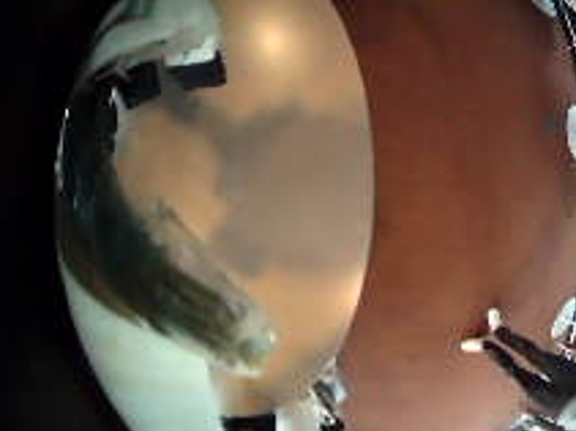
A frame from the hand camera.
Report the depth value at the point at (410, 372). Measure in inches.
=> It's 43.6in away.
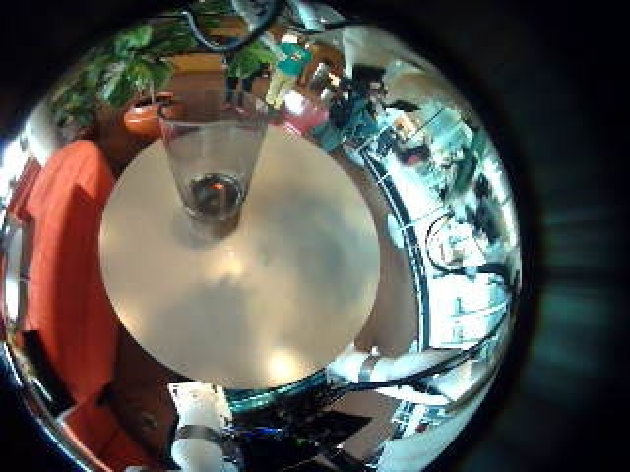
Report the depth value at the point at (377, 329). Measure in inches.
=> It's 53.2in away.
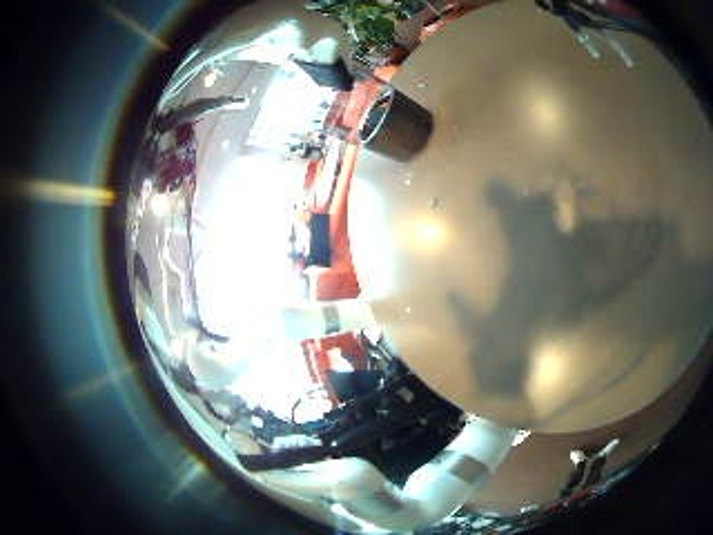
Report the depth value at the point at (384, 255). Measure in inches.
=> It's 13.0in away.
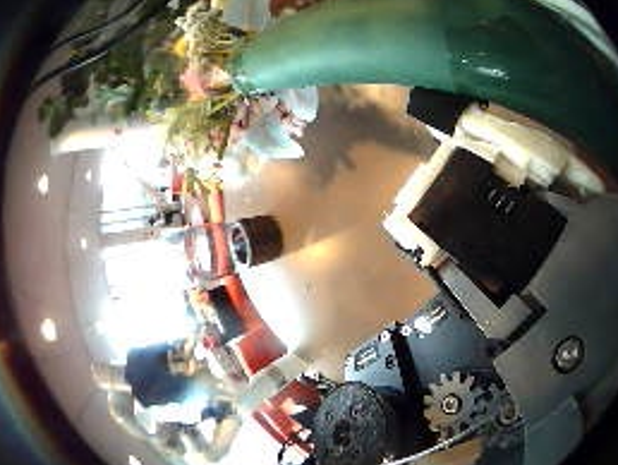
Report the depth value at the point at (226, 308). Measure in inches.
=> It's 46.5in away.
